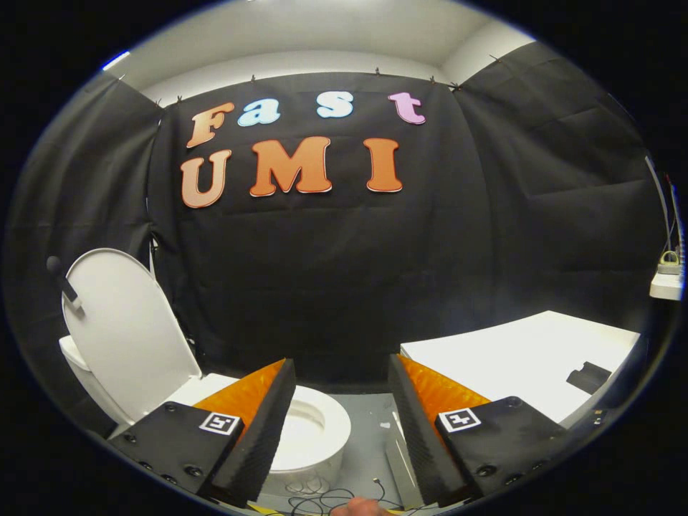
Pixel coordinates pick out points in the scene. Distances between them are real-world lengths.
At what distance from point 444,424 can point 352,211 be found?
1009 mm

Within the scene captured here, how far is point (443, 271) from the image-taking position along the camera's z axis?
1035 millimetres

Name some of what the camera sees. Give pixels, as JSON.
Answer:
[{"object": "tank", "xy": [75, 358]}, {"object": "small dark knob-like handle", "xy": [63, 281]}, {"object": "toilet lid", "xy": [125, 333]}, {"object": "white tabletop", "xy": [516, 358]}]

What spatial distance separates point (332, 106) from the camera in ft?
3.290

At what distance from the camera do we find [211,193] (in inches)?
40.60

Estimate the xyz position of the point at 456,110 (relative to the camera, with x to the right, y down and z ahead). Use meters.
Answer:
(0.662, -1.016, 1.008)

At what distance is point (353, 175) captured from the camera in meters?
1.013

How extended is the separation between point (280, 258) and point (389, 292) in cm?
52.3

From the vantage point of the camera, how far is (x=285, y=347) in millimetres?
1082

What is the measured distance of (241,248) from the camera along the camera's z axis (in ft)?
3.406

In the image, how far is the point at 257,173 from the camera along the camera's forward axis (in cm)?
101.1

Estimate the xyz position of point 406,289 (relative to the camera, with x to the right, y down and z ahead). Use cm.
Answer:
(28.8, 16.6, 104.3)

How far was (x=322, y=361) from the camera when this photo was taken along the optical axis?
108.3cm

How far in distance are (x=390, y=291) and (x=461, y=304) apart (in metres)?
0.383

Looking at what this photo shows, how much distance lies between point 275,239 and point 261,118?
794 millimetres
